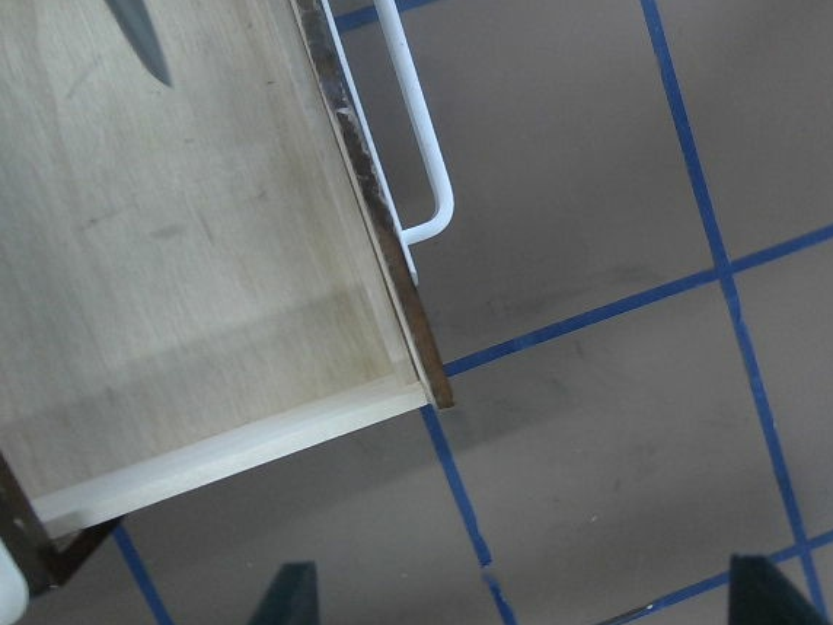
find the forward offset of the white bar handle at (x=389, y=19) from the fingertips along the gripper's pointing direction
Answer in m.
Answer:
0.173 m
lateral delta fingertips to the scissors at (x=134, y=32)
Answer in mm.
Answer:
left by 113 mm
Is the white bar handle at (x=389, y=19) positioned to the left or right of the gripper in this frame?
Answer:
left
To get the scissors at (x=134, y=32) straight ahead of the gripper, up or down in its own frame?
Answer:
up
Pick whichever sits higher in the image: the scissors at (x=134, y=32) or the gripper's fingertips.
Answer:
the scissors at (x=134, y=32)
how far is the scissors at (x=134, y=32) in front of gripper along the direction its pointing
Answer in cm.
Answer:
5.7 cm
